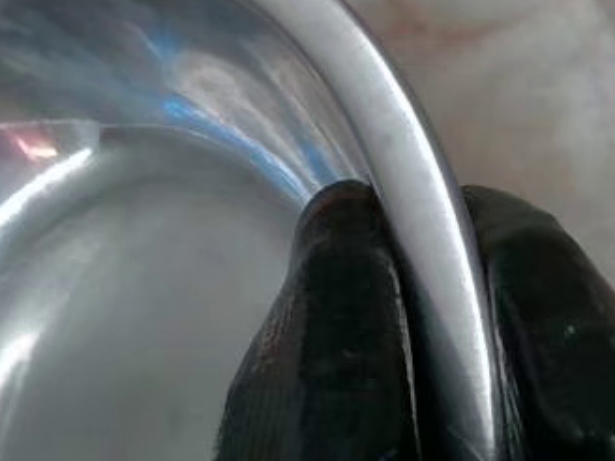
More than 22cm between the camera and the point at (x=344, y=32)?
Nope.
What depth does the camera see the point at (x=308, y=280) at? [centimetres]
Approximately 7.1cm.
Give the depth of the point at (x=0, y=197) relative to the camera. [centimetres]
Approximately 16.9cm.
